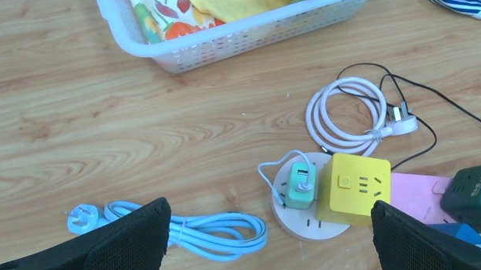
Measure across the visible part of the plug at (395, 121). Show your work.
Physical size ≈ 3.6 cm
Edges: (385, 126), (412, 115)
Size in pixels = √((412 − 385)² + (126 − 115)²) = 29 px
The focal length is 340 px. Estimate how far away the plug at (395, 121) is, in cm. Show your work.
Distance from the camera = focal length × physical size / size in pixels = 340 × 3.6 / 29 = 42.2 cm
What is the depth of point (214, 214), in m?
0.375
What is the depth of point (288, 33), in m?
0.447
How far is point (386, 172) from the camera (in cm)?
32.9
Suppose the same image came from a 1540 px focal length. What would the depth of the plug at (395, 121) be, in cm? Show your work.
Distance from the camera = focal length × physical size / size in pixels = 1540 × 3.6 / 29 = 191.2 cm
